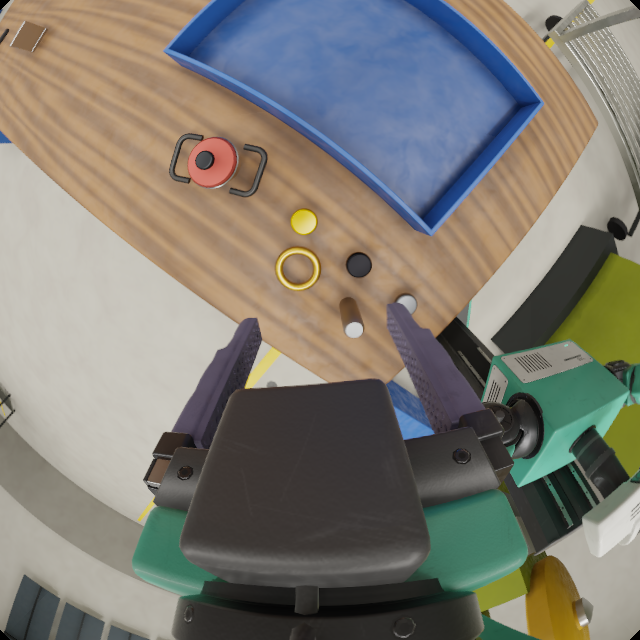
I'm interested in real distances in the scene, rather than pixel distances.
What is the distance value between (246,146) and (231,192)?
0.072 meters

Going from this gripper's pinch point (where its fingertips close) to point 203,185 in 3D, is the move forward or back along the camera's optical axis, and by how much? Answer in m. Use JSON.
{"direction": "forward", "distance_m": 0.156}

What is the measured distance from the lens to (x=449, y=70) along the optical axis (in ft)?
0.900

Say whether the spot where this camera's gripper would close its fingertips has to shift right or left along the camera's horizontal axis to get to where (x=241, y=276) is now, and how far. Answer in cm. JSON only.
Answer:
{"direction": "left", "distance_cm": 13.8}

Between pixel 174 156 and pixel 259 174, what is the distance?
0.473 feet

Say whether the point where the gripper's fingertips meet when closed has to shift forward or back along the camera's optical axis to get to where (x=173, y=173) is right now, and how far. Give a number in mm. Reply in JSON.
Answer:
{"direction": "forward", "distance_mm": 159}

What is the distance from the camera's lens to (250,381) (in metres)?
1.512

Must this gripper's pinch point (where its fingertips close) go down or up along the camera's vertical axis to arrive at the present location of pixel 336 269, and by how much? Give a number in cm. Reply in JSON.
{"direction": "up", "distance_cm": 8.6}

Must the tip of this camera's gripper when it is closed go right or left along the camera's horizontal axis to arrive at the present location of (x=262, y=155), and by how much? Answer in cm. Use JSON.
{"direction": "left", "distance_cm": 8.3}

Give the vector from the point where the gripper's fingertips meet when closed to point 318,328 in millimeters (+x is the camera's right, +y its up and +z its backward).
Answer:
(-5, -14, -325)

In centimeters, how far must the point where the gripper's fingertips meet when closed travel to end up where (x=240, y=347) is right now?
5.7

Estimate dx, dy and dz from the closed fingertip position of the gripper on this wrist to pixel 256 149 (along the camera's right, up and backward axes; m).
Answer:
(-0.092, 0.243, -0.151)

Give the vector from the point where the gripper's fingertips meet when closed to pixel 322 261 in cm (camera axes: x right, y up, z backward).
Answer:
(0.2, 9.9, -27.1)

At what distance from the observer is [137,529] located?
2989 mm

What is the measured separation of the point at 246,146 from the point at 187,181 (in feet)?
0.343

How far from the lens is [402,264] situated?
1.449 ft

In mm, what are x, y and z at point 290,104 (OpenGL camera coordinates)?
(-45, 329, -316)

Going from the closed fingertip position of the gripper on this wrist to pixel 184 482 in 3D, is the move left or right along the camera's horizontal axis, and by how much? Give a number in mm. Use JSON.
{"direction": "left", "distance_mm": 35}

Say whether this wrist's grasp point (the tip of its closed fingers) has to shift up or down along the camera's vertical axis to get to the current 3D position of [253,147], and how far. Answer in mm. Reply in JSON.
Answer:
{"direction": "up", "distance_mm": 246}

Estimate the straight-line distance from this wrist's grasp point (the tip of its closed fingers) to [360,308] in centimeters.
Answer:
31.7
